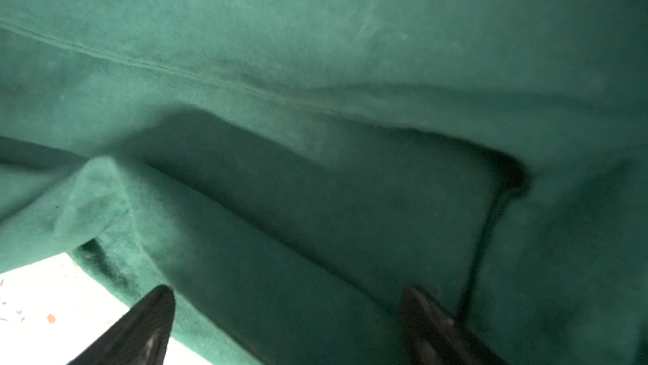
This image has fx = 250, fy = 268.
Question: Please give the horizontal and the vertical move that line up the jaws with the green cloth near (262, 122).
Answer: left by 10 mm and up by 52 mm

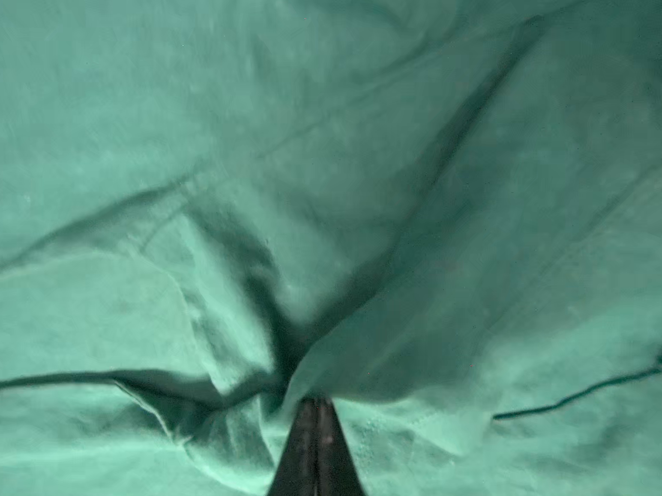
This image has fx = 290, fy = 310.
Question: Please give the horizontal and the vertical move that line up the jaws with the green cloth near (230, 216).
Answer: left by 36 mm and up by 43 mm

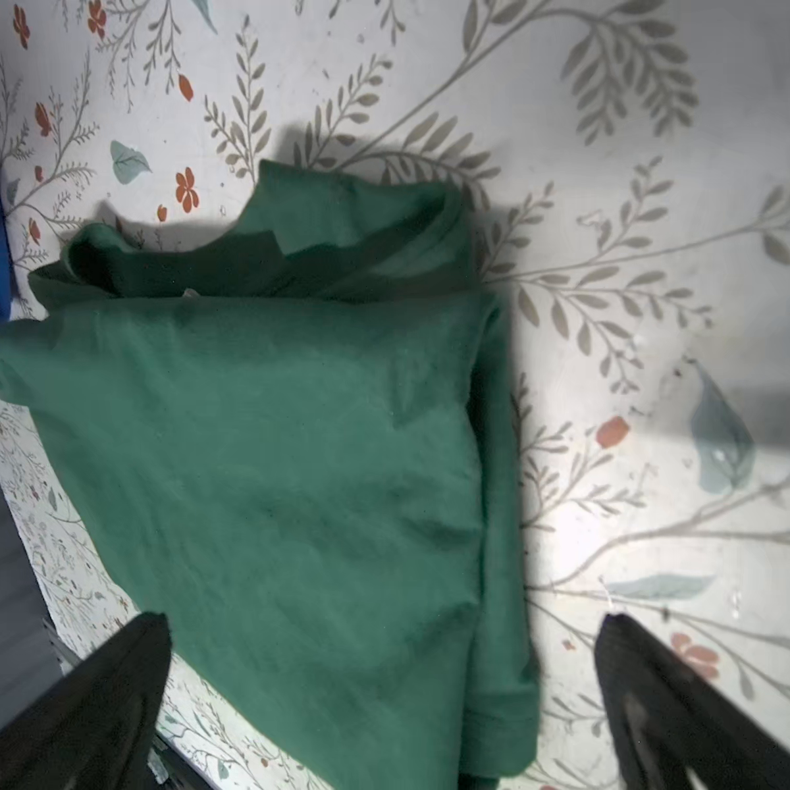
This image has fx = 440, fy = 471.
Question: Please give the horizontal and the vertical move that line up the jaws with the green cloth near (272, 423).
Answer: left by 38 mm and up by 5 mm

